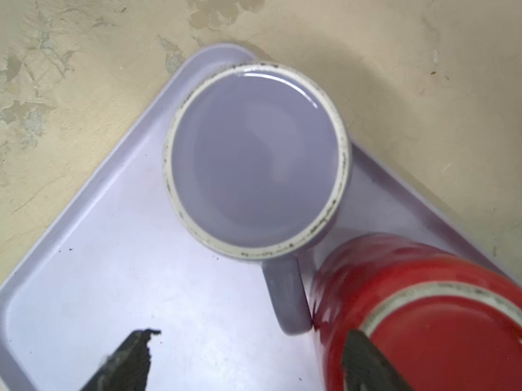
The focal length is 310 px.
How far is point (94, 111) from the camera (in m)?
0.234
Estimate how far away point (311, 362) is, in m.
0.188
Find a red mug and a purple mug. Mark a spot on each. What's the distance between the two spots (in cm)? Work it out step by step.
Red mug: pixel (453, 335), depth: about 10.3 cm
Purple mug: pixel (255, 155), depth: about 12.1 cm
Offset across the image: about 8.8 cm
Depth offset = 12.1 - 10.3 = 1.8 cm
Distance = sqrt(offset across the image^2 + depth offset^2) = sqrt(8.8^2 + 1.8^2) = 9.0 cm
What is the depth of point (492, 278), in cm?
10.5
